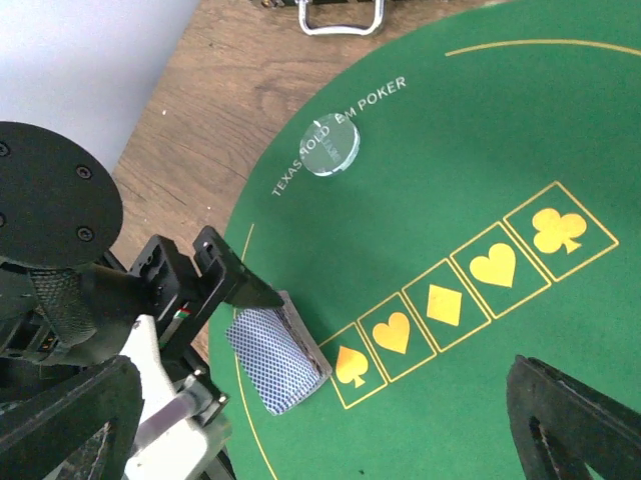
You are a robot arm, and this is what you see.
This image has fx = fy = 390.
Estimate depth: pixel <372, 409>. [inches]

11.8 in.

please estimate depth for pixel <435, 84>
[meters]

0.330 m.

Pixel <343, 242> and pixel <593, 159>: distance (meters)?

0.192 m.

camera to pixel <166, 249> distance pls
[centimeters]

24.3 cm.

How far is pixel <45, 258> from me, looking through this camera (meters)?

0.138 m.

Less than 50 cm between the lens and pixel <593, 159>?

Yes.

